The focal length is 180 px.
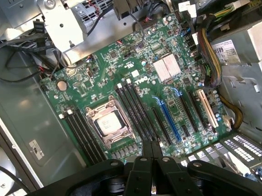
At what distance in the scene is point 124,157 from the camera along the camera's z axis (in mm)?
395

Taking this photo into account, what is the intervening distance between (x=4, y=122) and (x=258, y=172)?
37.7cm

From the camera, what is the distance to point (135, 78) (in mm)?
369

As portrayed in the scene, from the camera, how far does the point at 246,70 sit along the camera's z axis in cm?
25.3

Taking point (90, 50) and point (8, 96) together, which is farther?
point (90, 50)

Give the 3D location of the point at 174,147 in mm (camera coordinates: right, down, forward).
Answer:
(96, 109, 391)

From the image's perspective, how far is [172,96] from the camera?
0.372 meters

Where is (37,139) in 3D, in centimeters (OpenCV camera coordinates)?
(-15.2, 6.8, 29.3)

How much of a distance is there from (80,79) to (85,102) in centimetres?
4.9

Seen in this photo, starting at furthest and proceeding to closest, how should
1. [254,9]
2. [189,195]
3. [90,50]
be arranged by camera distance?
[90,50]
[254,9]
[189,195]

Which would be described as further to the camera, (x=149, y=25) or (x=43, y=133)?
(x=149, y=25)

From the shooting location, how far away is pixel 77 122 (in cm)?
38.4

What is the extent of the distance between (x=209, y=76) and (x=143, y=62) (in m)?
0.128

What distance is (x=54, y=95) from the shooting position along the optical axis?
379mm

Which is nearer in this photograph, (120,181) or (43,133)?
(120,181)

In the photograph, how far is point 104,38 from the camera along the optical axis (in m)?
0.370

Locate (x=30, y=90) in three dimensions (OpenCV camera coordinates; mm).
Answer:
(-188, -14, 340)

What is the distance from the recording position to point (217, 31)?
34.0 cm

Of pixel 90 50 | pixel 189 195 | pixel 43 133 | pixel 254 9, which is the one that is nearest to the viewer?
pixel 189 195

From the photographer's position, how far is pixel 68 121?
0.382 m

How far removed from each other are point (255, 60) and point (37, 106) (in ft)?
1.172

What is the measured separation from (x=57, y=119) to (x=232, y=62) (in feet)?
1.132

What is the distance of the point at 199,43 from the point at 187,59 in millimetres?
66
